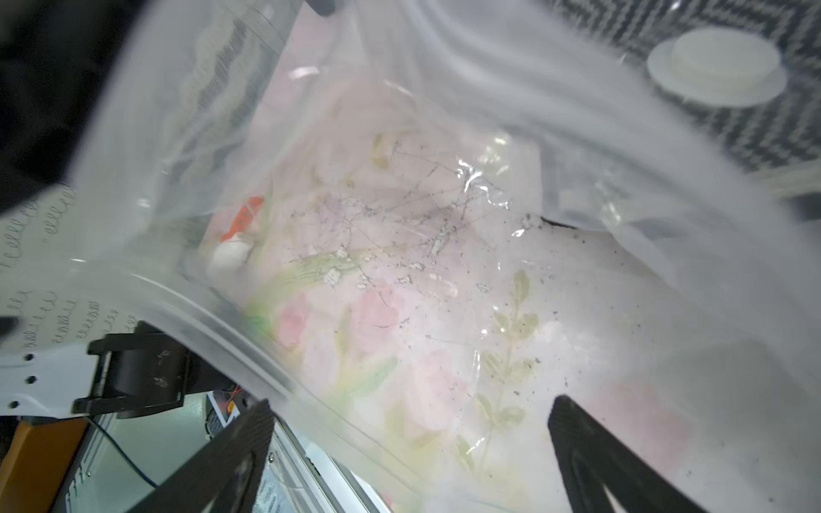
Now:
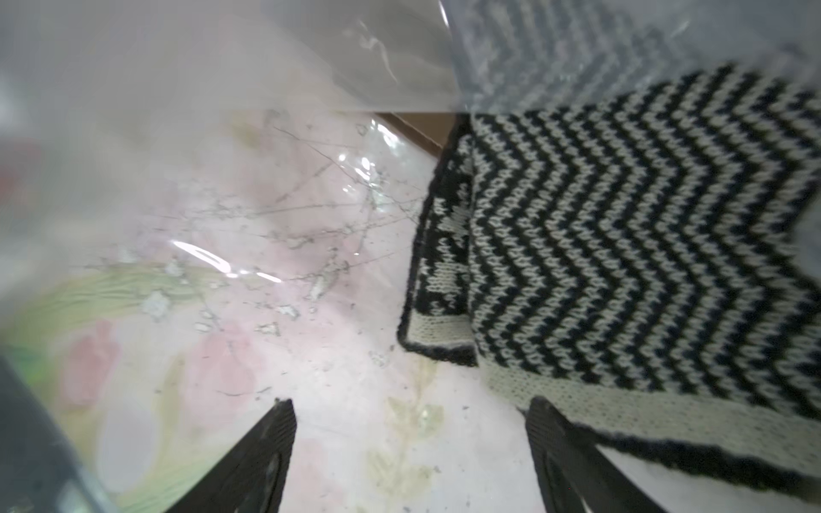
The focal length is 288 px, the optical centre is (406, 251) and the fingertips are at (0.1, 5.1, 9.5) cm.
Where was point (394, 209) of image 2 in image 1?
[485, 185]
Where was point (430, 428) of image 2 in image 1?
[528, 330]
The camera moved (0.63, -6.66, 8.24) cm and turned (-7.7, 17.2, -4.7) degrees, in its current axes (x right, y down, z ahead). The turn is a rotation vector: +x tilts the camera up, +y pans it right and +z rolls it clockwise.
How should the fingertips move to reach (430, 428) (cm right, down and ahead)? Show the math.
In image 1: (528, 330)
Lens distortion: small
With the camera's turn undone = (528, 330) rotated by (7.7, -17.2, 4.7) degrees = (429, 291)
Disparity in y = 291 − 428 = -137 px
Pixels from centre = 291 − 251 = 40 px
Depth = (focal length × move down − pixels from centre × move ahead) / disparity = (288 × (-6.66) − 40 × 8.24) / (-137) = (-1918.08 − 329.6) / (-137) = -2247.68 / (-137) = 16.4 cm
Right of the camera ≈ 1.4 cm
Down from the camera ≈ 9.4 cm
From the fingertips = (right, down, depth) − fingertips = (1.4, 9.4, 16.4) − (0.1, 5.1, 9.5) = (1.3, 4.3, 6.9) cm
Between the fingers? no
